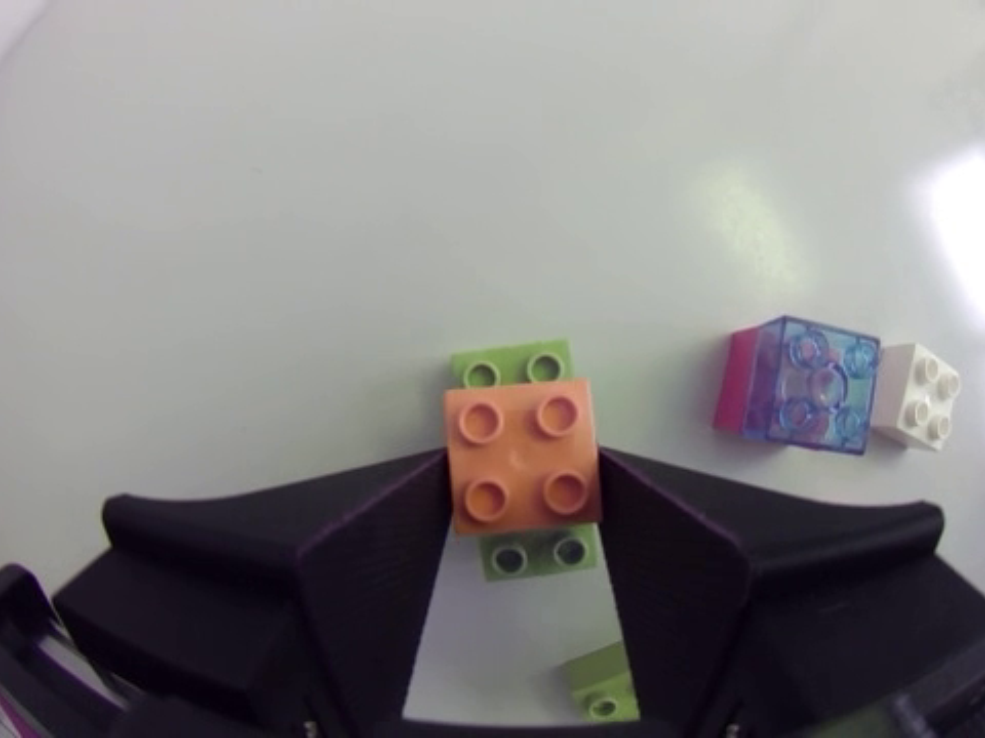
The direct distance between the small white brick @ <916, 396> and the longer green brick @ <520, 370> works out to 13.6 cm.
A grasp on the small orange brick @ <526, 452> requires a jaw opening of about 3.2 cm.
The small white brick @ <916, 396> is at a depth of 11.6 cm.
